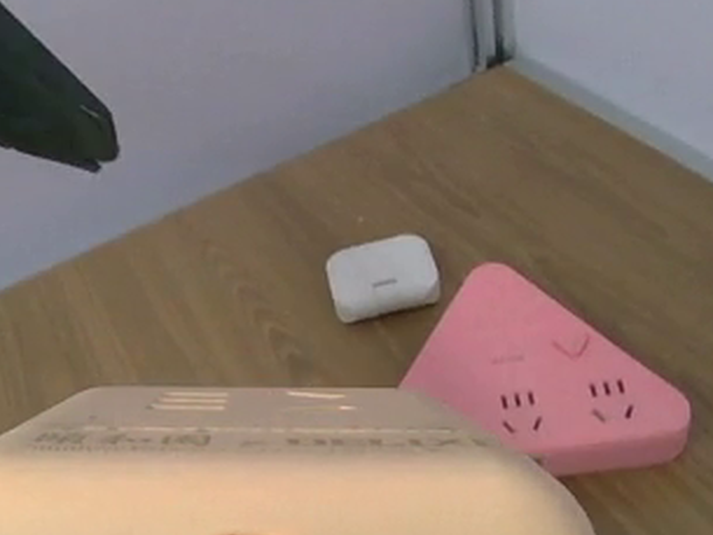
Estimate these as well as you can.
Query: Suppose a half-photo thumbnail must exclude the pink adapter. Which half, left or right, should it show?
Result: left
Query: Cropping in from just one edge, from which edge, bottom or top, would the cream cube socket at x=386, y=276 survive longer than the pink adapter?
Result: bottom
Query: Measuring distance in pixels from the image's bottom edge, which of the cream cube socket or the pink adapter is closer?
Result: the pink adapter
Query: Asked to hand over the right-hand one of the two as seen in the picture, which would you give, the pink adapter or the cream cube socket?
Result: the pink adapter
